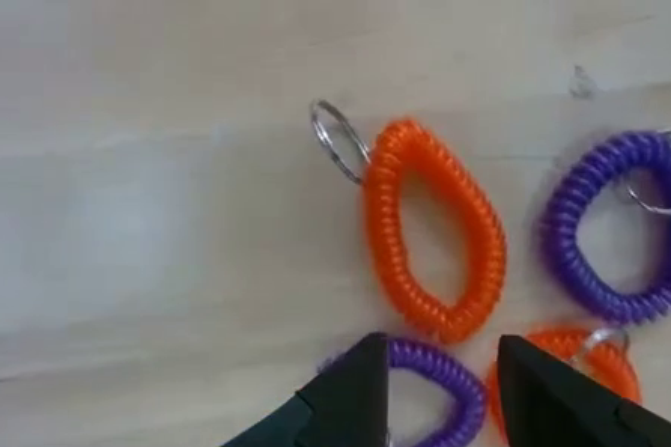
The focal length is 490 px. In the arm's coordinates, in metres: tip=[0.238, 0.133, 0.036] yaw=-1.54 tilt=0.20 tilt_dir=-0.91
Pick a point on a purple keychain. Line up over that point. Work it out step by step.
Purple keychain: pixel (434, 405)
Going straight down, the gripper lands at: (424, 313)
Error right in the picture ~ 0.005 m
Error up in the picture ~ -0.036 m
Picture right, in the arm's axes = (cos(yaw), sin(yaw)) = (cos(-1.54), sin(-1.54)) = (0.031, -1.000)
Picture up, in the arm's axes = (-sin(yaw), cos(yaw)) = (1.000, 0.031)
Move = error right * picture right + error up * picture up = 0.005 * (0.031, -1.000) + (-0.036) * (1.000, 0.031) = (-0.036, -0.006) m
Target = tip + move = (0.238, 0.133) + (-0.036, -0.006) = (0.202, 0.127) m
Length of the move = sqrt((-0.036)**2 + (-0.006)**2) = 0.036 m
Lined up already (within 0.02 m)? 0.036 >= 0.02, so no
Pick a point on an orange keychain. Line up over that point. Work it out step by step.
Orange keychain: pixel (434, 226)
Going straight down, the gripper lands at: (424, 313)
Error right in the picture ~ 0.004 m
Error up in the picture ~ 0.024 m
Picture right, in the arm's axes = (cos(yaw), sin(yaw)) = (cos(-1.54), sin(-1.54)) = (0.031, -1.000)
Picture up, in the arm's axes = (-sin(yaw), cos(yaw)) = (1.000, 0.031)
Move = error right * picture right + error up * picture up = 0.004 * (0.031, -1.000) + 0.024 * (1.000, 0.031) = (0.024, -0.003) m
Target = tip + move = (0.238, 0.133) + (0.024, -0.003) = (0.262, 0.130) m
Length of the move = sqrt(0.024**2 + (-0.003)**2) = 0.024 m
Lined up already (within 0.02 m)? 0.024 >= 0.02, so no
